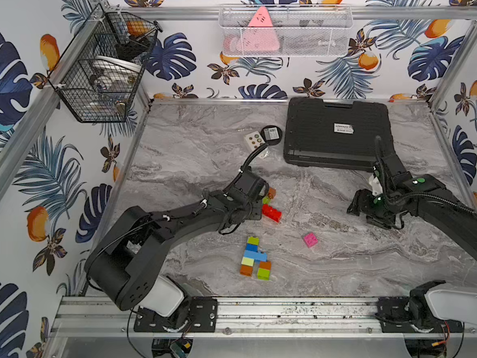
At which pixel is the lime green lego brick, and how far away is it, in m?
(263, 274), 0.808 m
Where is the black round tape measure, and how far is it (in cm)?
(271, 134), 111.3 cm
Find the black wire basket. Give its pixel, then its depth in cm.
(96, 78), 84.8 cm
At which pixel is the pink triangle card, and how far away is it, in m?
(259, 36), 0.925 m
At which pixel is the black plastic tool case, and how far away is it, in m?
(315, 133), 1.052 m
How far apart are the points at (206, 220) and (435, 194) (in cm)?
44.1
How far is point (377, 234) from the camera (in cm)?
90.0
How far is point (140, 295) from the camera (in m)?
0.463
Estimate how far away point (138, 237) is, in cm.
50.2
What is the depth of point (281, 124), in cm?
115.2
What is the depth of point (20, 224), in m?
0.663
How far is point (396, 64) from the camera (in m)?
1.135
